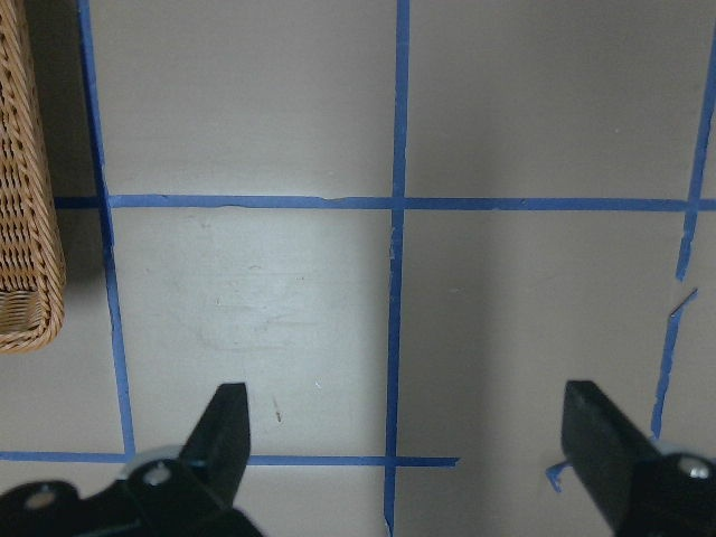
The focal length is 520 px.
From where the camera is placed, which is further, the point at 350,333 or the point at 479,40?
the point at 350,333

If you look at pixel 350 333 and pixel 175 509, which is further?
pixel 350 333

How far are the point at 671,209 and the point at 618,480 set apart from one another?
1.237ft

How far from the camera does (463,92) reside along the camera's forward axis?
40.1cm

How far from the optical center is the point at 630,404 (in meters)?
0.464

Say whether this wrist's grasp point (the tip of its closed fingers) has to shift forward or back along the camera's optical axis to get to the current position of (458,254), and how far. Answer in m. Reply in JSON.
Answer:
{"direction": "forward", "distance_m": 0.272}

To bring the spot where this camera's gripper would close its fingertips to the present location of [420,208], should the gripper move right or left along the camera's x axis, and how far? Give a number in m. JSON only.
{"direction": "right", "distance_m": 0.031}

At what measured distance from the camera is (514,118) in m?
0.405

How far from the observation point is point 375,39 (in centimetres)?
39.2

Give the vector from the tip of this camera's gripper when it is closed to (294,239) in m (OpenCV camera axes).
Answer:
(-0.071, -0.061, 0.270)

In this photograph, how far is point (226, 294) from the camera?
1.444ft

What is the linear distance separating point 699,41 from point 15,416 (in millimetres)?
647

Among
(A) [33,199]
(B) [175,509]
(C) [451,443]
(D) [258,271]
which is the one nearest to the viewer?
(B) [175,509]

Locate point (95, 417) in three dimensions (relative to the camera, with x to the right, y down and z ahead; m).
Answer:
(-0.243, 0.136, 0.468)

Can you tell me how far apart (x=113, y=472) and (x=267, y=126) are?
346 millimetres

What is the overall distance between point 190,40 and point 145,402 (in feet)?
1.003

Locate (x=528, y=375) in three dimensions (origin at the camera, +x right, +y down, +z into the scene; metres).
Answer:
(0.141, 0.095, 0.458)

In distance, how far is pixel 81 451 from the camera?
47.7 cm

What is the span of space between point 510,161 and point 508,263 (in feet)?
0.272

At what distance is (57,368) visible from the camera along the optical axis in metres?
0.456

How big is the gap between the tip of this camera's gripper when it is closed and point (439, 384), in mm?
312

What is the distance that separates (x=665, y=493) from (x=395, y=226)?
1.128 feet

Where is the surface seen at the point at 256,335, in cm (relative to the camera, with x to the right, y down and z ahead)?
(-9.5, 5.9, 44.9)

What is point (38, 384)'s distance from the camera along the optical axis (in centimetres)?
46.0

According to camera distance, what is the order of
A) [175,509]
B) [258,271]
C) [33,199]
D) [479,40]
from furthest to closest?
[258,271] > [479,40] > [33,199] > [175,509]

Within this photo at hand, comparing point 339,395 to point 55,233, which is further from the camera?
point 339,395

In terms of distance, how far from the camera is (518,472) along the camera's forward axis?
18.95 inches
